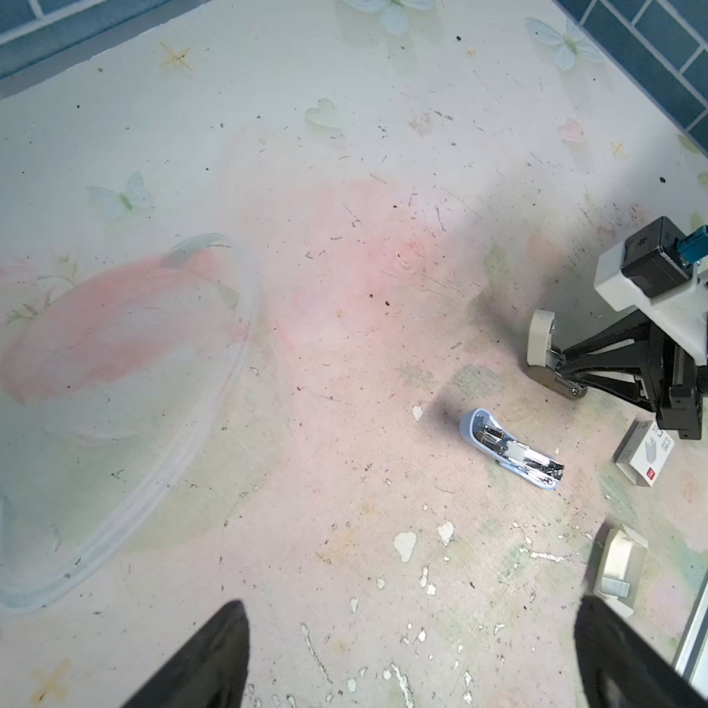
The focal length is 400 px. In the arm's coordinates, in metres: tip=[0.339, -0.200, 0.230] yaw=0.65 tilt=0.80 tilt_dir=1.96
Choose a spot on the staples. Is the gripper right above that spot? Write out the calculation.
Staples: at (614, 589)
Spot straight below the gripper: (329, 549)
Error right in the image: about 0.246 m
Error up in the image: about -0.036 m
Image right, in the arm's axes = (cos(yaw), sin(yaw)) = (cos(0.65), sin(0.65)) = (0.796, 0.605)
Image up, in the arm's axes = (-sin(yaw), cos(yaw)) = (-0.605, 0.796)
Move = error right * image right + error up * image up = 0.246 * (0.796, 0.605) + (-0.036) * (-0.605, 0.796) = (0.218, 0.120) m
New position = tip + move = (0.339, -0.200) + (0.218, 0.120) = (0.557, -0.080) m
Length of the move = sqrt(0.218^2 + 0.120^2) = 0.249 m
Lined up (within 0.02 m)? 0.249 >= 0.02, so no
